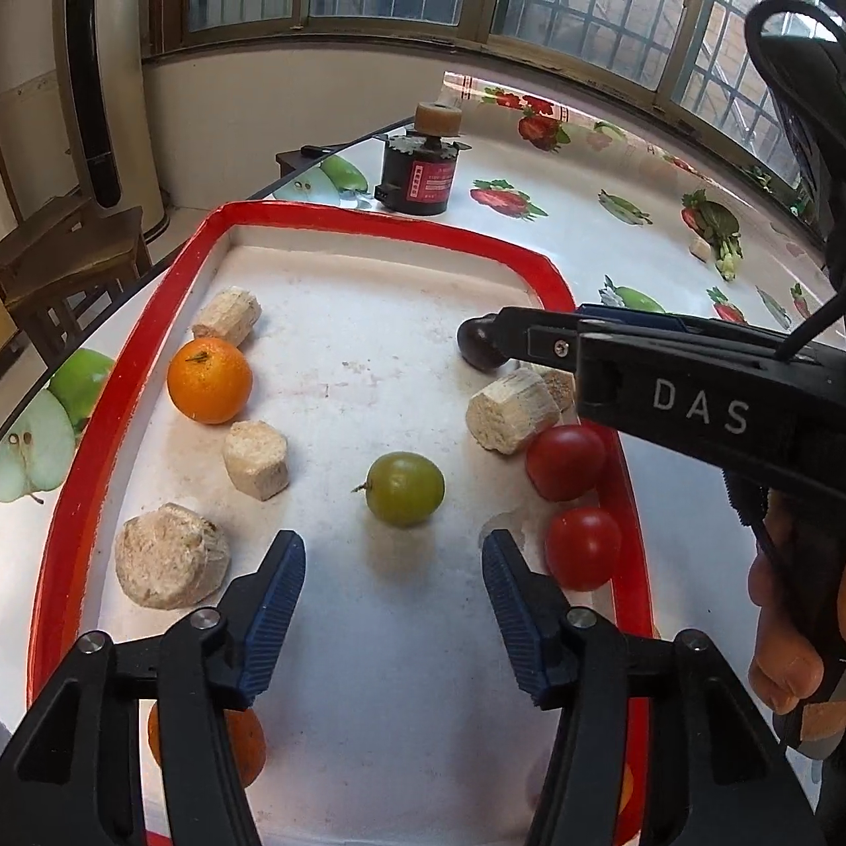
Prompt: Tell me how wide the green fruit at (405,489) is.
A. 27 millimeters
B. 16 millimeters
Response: A.

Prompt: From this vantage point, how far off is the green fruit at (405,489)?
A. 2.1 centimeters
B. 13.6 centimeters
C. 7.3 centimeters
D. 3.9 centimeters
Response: B.

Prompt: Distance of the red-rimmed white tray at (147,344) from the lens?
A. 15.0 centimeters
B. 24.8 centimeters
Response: A.

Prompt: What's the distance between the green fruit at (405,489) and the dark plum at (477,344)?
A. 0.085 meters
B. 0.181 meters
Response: A.

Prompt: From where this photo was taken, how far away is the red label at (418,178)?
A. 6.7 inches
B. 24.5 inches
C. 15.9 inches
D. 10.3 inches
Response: D.

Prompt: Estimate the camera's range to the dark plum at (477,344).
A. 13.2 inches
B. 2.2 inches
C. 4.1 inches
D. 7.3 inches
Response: D.

